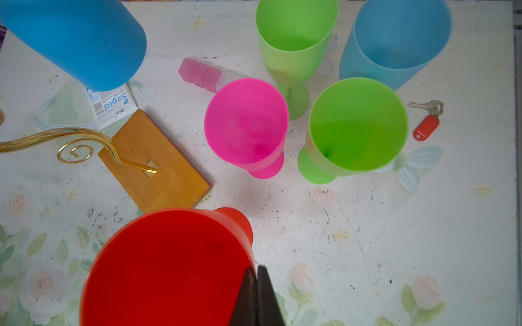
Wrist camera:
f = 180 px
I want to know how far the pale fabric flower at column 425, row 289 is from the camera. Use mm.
About 281 mm.
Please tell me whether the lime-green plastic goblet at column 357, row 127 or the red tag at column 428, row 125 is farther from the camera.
The red tag.
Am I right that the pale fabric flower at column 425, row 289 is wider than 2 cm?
Yes.
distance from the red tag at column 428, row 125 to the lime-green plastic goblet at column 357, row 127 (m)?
About 0.192 m.
